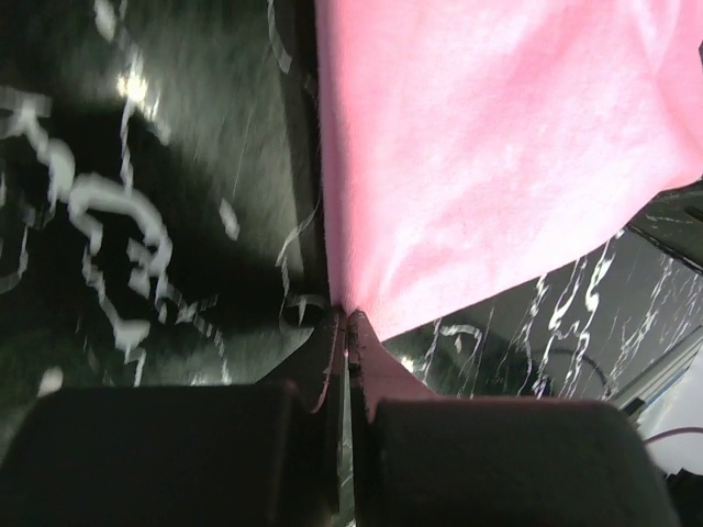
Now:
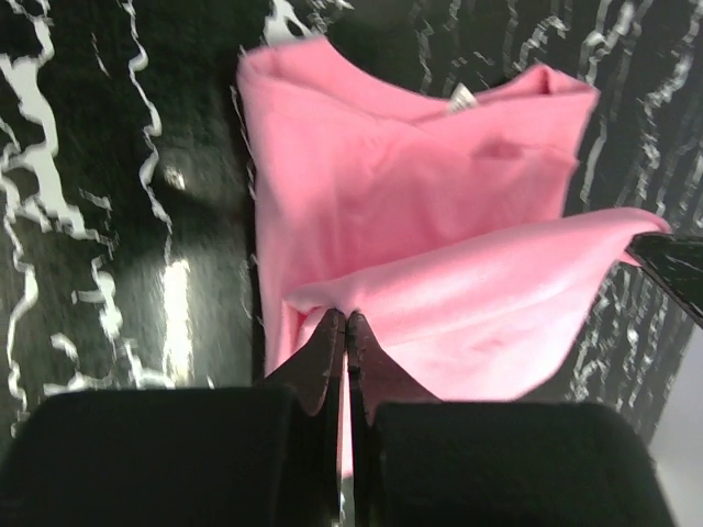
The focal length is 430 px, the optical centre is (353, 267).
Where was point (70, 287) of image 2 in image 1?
out of view
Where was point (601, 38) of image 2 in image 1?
out of view
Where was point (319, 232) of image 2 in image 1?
out of view
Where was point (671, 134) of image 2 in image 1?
out of view
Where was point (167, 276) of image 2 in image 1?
out of view
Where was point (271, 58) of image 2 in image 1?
out of view
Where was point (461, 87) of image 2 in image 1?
out of view
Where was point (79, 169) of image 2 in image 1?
out of view
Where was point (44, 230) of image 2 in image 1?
out of view
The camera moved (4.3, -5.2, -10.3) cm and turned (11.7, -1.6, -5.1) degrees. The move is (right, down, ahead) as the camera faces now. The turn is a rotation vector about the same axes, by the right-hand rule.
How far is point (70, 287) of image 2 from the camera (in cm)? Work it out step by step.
In image 1: out of view, so can't triangulate
Depth by eye ~ 17.1 cm
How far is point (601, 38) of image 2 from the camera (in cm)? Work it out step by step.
In image 1: out of view, so can't triangulate
Depth by eye ~ 29.4 cm
